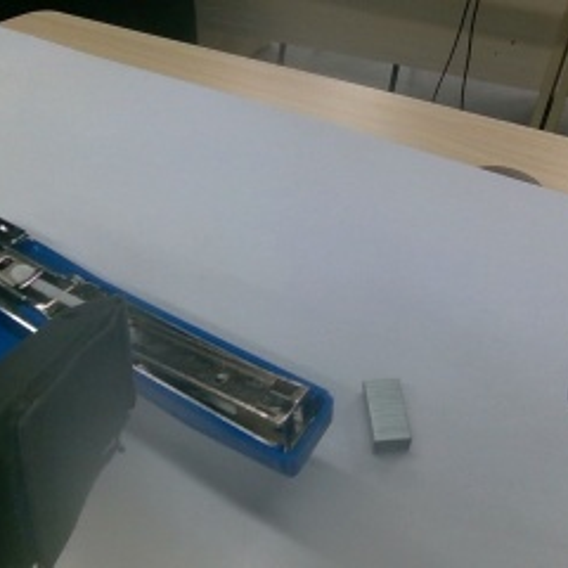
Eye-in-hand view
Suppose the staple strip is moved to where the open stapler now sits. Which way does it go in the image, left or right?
left
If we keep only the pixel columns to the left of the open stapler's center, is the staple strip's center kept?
no
